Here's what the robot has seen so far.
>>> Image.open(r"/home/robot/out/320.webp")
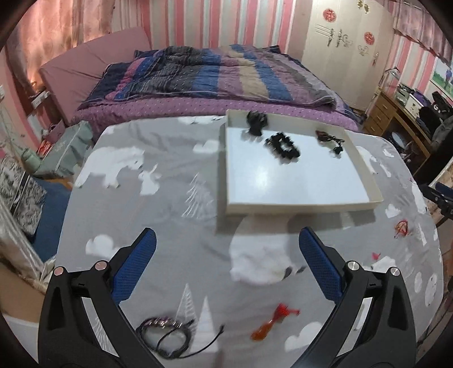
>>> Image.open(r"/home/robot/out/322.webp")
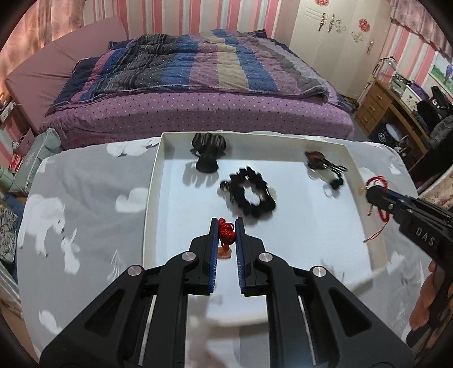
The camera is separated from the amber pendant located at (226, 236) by 11.8 cm.
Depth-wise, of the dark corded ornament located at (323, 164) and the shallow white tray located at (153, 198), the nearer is the shallow white tray.
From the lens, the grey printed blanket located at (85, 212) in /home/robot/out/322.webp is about 18.9 cm away.
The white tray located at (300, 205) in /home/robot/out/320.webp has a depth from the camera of 23.7 cm.
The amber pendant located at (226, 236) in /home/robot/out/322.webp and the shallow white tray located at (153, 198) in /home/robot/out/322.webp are 11.8 cm apart.
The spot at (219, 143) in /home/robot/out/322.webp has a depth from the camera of 22.6 cm.
